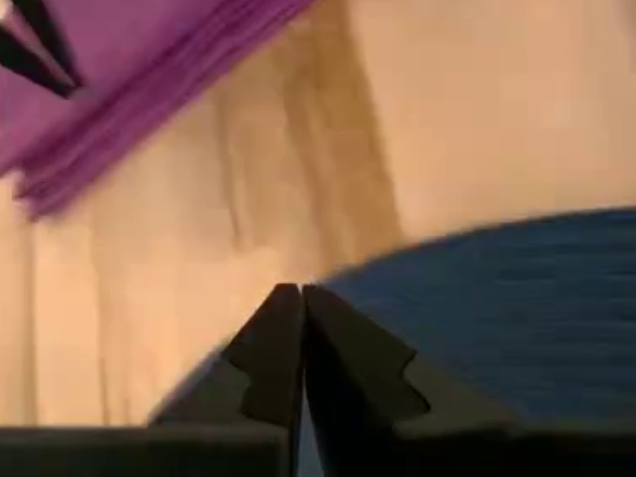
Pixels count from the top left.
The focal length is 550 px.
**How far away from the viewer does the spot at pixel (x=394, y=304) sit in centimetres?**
16.4 cm or so.

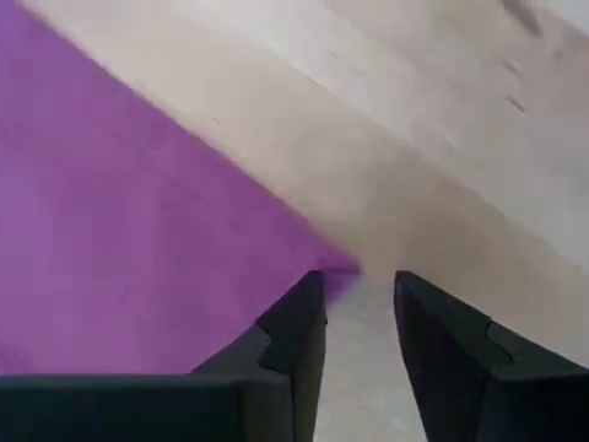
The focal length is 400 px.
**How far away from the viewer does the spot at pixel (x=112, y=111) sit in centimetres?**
13.3 cm or so.

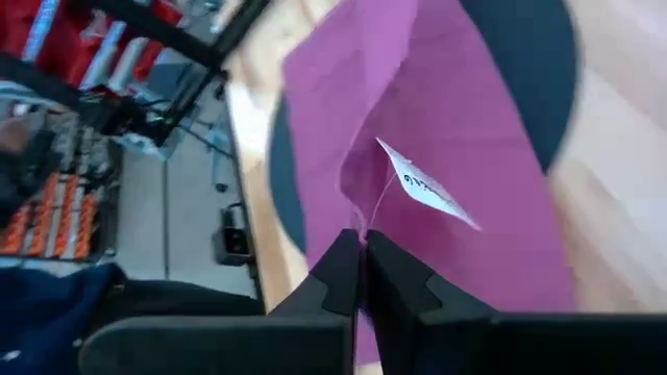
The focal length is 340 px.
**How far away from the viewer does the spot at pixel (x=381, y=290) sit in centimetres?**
8.0 cm or so.

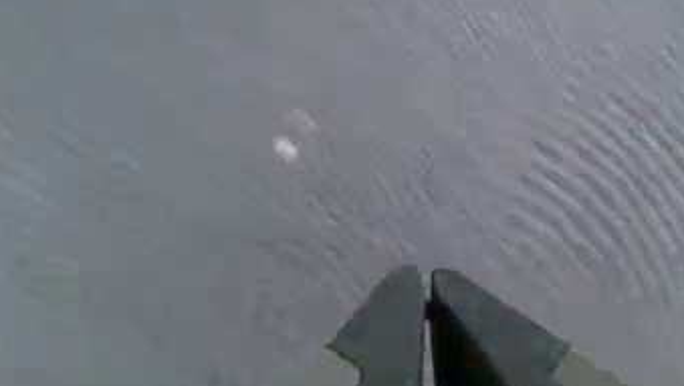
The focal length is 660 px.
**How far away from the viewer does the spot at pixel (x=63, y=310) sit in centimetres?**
15.9 cm or so.

